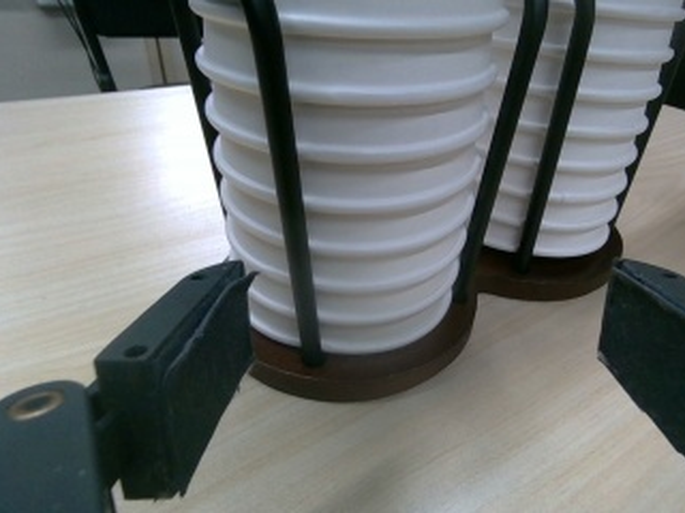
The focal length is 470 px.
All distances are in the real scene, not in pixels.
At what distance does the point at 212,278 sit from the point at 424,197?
67mm

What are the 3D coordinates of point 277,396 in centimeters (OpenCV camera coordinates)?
(-2.2, 4.8, 16.3)

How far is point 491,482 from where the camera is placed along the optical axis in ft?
0.45

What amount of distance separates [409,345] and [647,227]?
19.1cm

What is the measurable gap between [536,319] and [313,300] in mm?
106

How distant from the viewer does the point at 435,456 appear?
5.66 inches

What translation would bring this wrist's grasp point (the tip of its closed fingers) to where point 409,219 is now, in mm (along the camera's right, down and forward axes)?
(1, -19, 23)

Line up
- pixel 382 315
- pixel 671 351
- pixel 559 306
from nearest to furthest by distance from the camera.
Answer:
pixel 671 351
pixel 382 315
pixel 559 306

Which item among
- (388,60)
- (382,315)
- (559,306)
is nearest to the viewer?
(388,60)

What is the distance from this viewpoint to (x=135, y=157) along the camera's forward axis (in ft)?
1.05

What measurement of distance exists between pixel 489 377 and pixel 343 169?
9.9 centimetres

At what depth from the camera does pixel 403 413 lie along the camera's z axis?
0.513 ft

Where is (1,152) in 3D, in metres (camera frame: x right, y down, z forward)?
(-0.220, -0.067, 0.318)

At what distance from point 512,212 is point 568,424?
0.09 meters

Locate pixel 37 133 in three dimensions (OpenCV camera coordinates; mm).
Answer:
(-215, -87, 347)

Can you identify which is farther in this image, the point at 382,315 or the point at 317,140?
the point at 382,315

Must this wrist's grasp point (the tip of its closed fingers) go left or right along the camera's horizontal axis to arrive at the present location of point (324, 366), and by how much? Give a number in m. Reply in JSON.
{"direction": "left", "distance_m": 0.025}

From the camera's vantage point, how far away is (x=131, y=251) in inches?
9.11

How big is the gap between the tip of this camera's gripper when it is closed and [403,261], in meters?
0.03

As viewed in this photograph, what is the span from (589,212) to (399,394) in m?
0.11

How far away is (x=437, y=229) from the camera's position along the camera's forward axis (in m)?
0.14

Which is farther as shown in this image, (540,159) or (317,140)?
(540,159)

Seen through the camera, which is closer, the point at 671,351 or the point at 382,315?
the point at 671,351

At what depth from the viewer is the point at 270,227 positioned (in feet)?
0.46

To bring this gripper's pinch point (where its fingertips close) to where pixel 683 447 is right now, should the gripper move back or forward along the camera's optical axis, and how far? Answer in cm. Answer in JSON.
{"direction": "back", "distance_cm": 4.0}

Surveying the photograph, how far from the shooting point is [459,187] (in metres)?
0.14

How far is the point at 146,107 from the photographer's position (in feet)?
1.32
